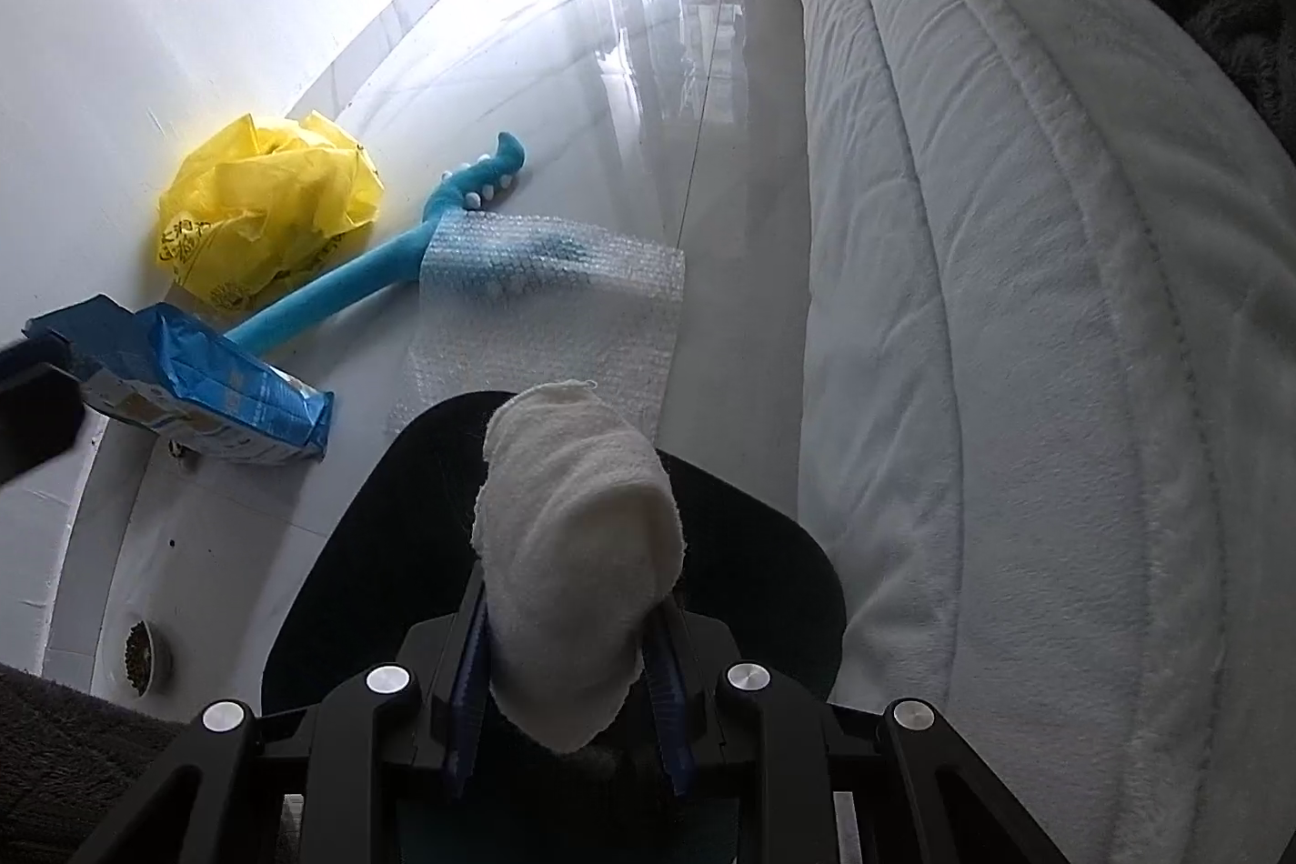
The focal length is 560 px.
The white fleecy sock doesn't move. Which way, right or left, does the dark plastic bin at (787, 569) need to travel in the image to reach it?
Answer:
Left.
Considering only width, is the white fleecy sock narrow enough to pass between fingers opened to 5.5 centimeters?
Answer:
Yep.
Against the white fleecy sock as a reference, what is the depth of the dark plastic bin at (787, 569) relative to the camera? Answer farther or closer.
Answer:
Farther.
